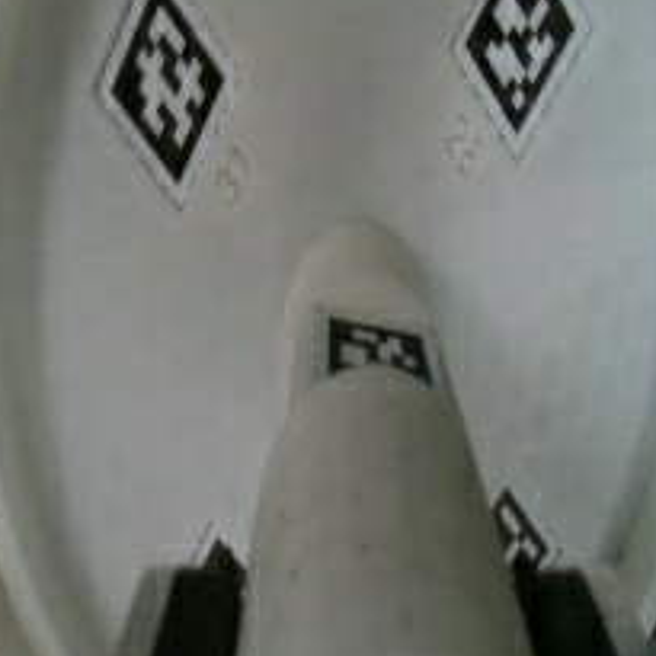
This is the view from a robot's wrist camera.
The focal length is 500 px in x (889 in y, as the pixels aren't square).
Question: Under 0.05 m from the camera, the surface at (523, 104)?
Answer: No

Question: Find the depth of the surface at (622, 321). Measure in m.
Answer: 0.145 m

Question: How much is the distance from the surface at (248, 436) to the surface at (622, 321), in m?
Answer: 0.111 m

Question: depth of the surface at (424, 100)
Measure in m.
Answer: 0.131 m

